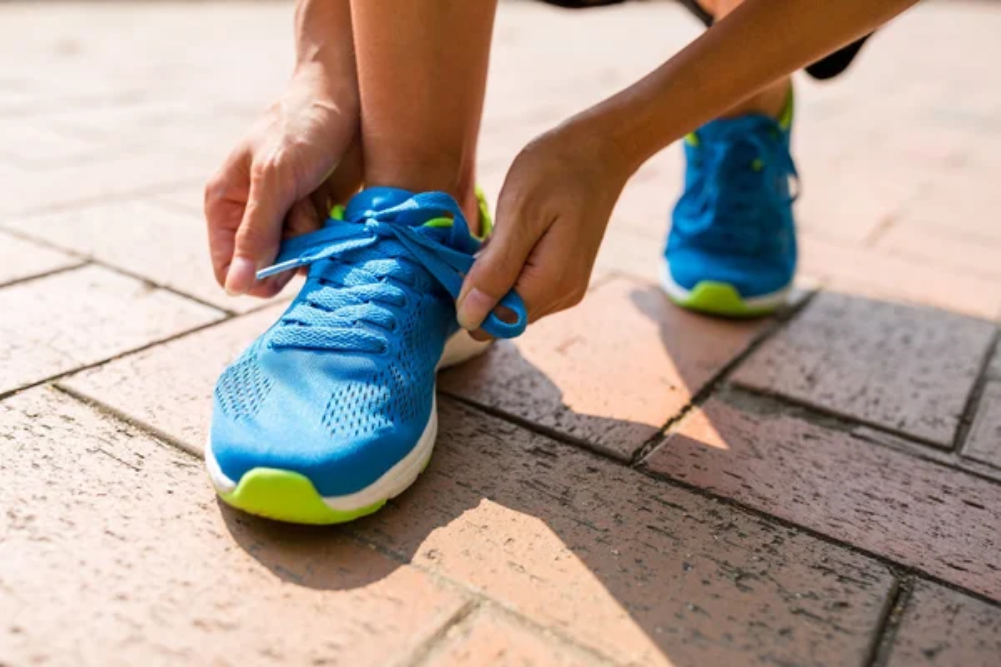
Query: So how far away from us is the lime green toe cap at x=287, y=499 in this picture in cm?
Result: ~58.4 centimetres
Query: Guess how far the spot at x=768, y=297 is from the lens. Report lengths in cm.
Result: ~88.5 centimetres
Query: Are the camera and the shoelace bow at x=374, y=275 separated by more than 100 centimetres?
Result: no
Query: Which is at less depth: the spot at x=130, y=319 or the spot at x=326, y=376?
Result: the spot at x=326, y=376
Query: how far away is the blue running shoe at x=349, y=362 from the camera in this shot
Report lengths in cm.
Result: ~63.9 centimetres
